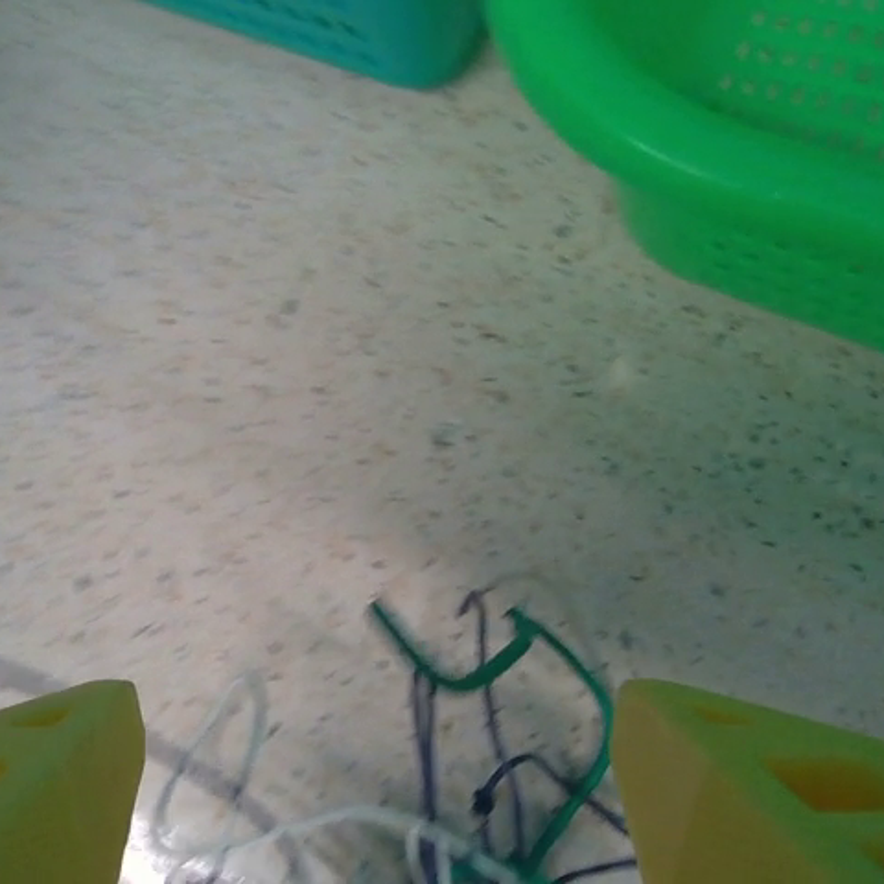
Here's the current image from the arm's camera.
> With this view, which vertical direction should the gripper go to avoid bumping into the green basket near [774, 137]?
down
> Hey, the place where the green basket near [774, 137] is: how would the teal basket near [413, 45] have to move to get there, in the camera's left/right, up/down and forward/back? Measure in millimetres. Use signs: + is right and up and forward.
(+49, -65, -91)
